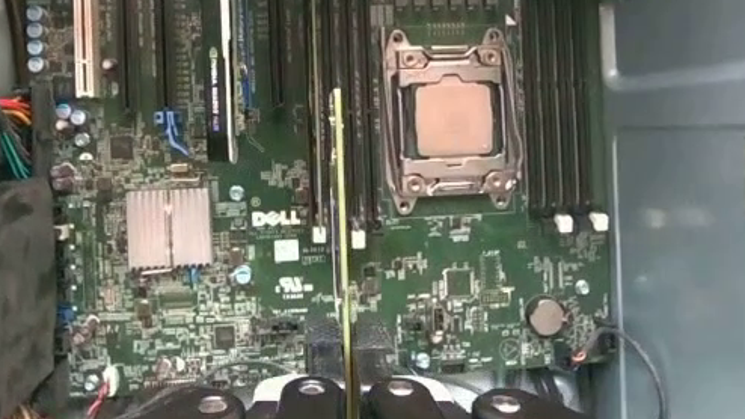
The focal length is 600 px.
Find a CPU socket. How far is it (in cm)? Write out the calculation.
Pixel: (451, 134)
Edge pixels: (446, 47), (455, 194)
Apparent size = √((455 − 446)² + (194 − 47)²) = 147 px
Actual size ≈ 8.3 cm
Distance from the camera = focal length × actual size ÷ apparent size = 600 × 8.3 ÷ 147 = 33.9 cm
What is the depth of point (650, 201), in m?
0.308
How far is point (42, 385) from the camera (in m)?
0.292
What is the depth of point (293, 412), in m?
0.105
